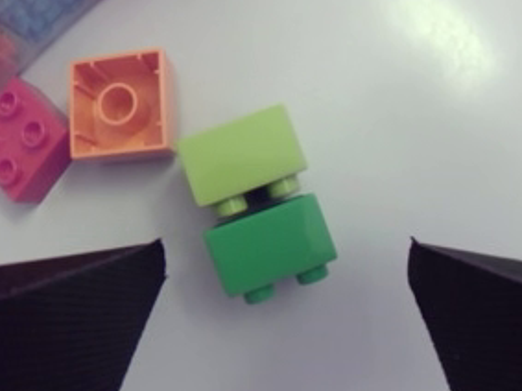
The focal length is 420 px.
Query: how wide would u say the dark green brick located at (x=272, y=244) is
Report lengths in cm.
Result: 1.9 cm
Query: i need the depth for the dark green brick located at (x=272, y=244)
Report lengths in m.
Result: 0.108 m
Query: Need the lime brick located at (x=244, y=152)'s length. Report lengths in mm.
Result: 31 mm
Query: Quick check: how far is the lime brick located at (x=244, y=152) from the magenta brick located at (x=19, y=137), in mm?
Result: 78 mm
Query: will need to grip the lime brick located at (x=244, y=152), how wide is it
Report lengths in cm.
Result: 1.9 cm
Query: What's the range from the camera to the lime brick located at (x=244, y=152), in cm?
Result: 11.1 cm
